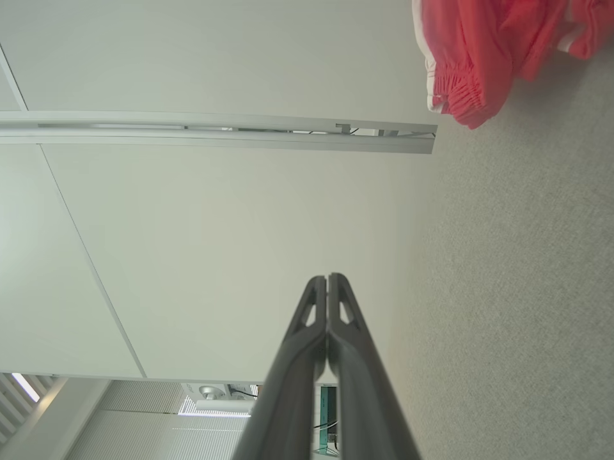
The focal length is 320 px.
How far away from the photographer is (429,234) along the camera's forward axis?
16.43 inches

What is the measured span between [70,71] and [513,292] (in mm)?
820

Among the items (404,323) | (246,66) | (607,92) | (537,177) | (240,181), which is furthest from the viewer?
(240,181)

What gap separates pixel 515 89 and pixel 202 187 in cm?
63.4

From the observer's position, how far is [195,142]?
0.69 metres

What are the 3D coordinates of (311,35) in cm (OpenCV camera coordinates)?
(0.8, -35.3, 59.6)

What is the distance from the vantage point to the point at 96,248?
82.0 centimetres

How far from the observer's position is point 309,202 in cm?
73.8

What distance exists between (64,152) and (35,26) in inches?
9.23

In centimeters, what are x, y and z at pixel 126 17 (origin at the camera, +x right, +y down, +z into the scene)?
(-32.3, -38.1, 59.6)

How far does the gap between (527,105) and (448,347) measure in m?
0.25

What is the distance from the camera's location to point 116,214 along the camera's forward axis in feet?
2.55

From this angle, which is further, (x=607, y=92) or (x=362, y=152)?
(x=362, y=152)

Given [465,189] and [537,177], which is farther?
[465,189]

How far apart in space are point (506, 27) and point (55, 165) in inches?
34.15

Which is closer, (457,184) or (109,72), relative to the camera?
(457,184)

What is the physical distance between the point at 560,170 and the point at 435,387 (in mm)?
289

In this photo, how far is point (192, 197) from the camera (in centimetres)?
74.8

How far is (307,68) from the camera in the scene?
2.035 ft

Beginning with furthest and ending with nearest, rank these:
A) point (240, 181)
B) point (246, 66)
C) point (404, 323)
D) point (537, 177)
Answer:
point (240, 181) > point (246, 66) > point (404, 323) > point (537, 177)

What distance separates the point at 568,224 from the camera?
0.600 feet

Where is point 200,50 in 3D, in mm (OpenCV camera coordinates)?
(-196, -332, 613)

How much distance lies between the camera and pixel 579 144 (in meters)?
0.18
